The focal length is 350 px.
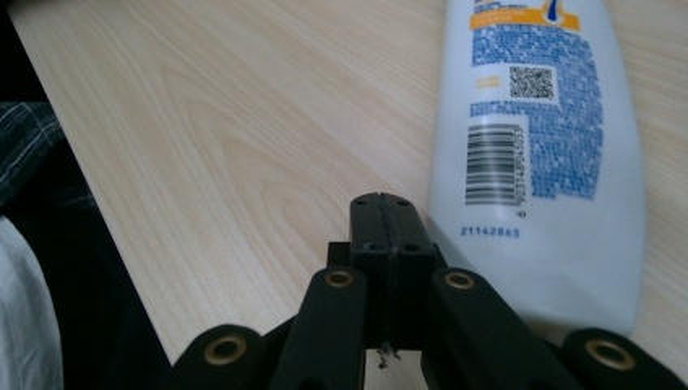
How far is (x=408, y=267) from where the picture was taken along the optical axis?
7.5 cm

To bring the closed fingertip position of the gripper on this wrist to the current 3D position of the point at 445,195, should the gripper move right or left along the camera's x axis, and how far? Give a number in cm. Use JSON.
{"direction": "right", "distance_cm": 2.6}

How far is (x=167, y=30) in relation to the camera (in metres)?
0.238

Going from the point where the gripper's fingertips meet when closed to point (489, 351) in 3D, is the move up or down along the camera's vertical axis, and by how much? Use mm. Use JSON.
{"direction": "down", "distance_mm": 16}

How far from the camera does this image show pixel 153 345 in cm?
21.2

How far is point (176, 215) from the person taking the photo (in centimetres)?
16.3

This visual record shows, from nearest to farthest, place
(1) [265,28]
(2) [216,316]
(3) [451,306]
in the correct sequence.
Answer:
(3) [451,306]
(2) [216,316]
(1) [265,28]

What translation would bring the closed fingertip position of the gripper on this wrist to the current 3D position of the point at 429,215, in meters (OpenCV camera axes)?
(0.019, 0.000, 0.002)

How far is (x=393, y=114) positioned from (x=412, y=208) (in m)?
0.075

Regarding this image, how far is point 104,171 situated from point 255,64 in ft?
0.328

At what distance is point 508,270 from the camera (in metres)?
0.105

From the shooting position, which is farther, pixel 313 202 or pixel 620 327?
pixel 313 202

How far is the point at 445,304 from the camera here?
0.063 meters

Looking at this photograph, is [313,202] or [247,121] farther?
[247,121]

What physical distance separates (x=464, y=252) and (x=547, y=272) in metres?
0.023

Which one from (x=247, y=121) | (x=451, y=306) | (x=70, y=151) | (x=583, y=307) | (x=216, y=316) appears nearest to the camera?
(x=451, y=306)

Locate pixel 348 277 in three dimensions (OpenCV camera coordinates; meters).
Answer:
(0.001, 0.017, 0.072)

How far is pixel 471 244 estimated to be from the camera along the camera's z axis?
11.2 cm

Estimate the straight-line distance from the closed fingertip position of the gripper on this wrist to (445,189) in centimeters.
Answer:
3.0

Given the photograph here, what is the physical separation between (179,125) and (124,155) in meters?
0.034

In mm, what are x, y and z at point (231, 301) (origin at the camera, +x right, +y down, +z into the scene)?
(-44, 42, 137)

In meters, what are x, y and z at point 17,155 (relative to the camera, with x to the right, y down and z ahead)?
(-0.228, -0.028, 0.245)

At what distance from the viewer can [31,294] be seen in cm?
19.8

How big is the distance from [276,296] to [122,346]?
14.6 cm

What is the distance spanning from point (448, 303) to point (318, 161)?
0.103 m

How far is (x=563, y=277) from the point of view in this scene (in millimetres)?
101
